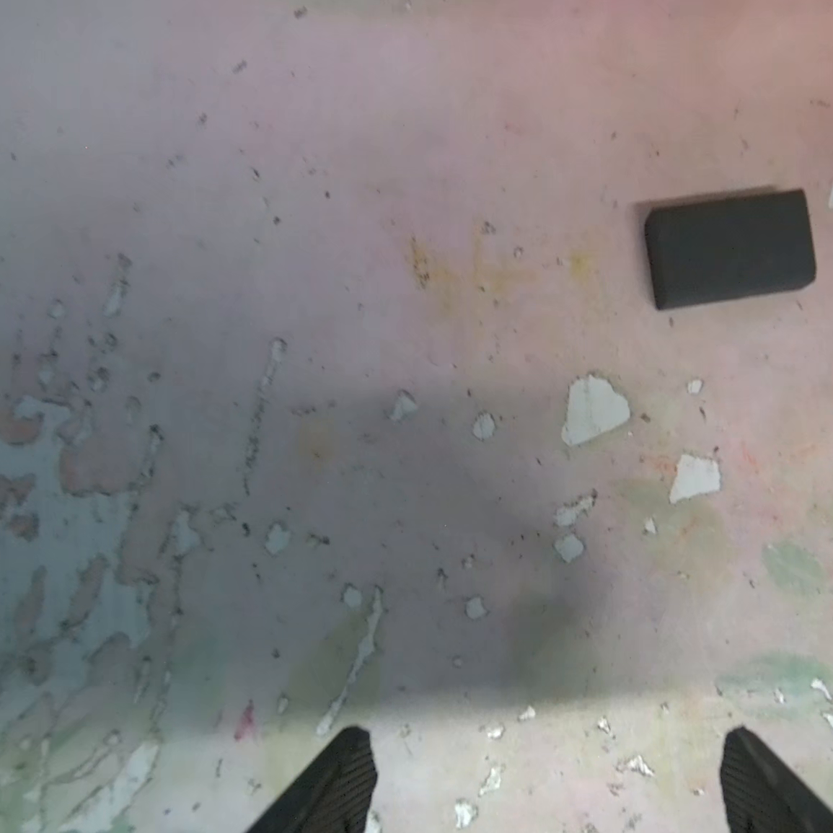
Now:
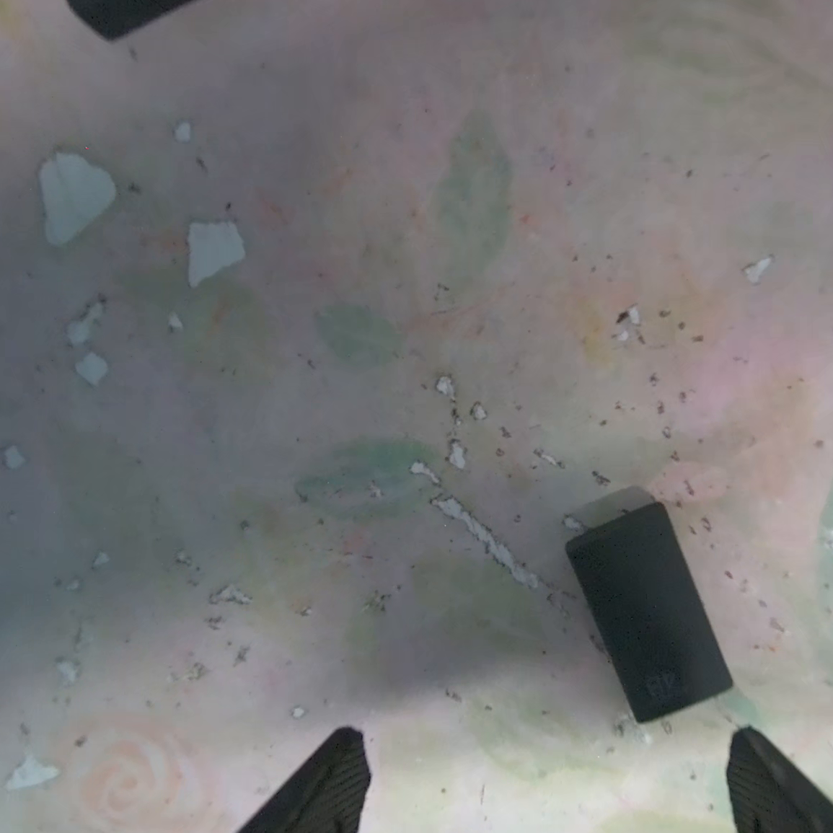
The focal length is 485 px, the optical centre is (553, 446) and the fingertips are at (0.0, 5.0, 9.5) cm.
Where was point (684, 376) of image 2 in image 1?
out of view
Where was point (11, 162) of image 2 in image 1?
[550, 373]
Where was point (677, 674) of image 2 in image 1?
out of view
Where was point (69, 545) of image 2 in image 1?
[503, 695]
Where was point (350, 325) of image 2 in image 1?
[789, 560]
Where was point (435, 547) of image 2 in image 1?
[818, 753]
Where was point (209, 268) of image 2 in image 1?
[688, 491]
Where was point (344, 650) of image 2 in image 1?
[723, 832]
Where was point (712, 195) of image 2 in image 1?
out of view
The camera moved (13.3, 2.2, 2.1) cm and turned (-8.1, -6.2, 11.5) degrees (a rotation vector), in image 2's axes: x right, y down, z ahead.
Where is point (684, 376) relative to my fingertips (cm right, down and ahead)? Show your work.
Same point in image 1: out of view, so can't triangulate
Depth ≈ 11.3 cm
Right of the camera = (x - centre x) · depth / focal length = (684 - 553) · 11.3 / 485 = 3.1 cm
Down from the camera = (y - centre y) · depth / focal length = (376 - 446) · 11.3 / 485 = -1.6 cm
Offset = (right, down, depth) - fingertips = (3.1, -1.6, 11.3) - (0.0, 5.0, 9.5) = (3.1, -6.6, 1.8) cm
Between the fingers? no
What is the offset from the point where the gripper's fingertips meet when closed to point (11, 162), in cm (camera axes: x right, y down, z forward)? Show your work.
Same point in image 1: (550, 373)
Lens distortion: small
With the camera's turn undone = (550, 373) rotated by (8.1, 6.2, -11.5) degrees = (581, 298)
Shift in x = 581 - 11 = 570 px
Pixels from centre = 581 - 553 = 28 px
Depth = (focal length · move right - pixels from centre · move ahead) / shift = (485 · 13.3 - 28 · 2.1) / 570 = (6450.5 - 58.8) / 570 = 6391.7 / 570 = 11.2 cm
Right of the camera ≈ -12.5 cm
Down from the camera ≈ -6.2 cm
Offset = (right, down, depth) - fingertips = (-12.5, -6.2, 11.2) - (0.0, 5.0, 9.5) = (-12.5, -11.2, 1.7) cm
Between the fingers? no
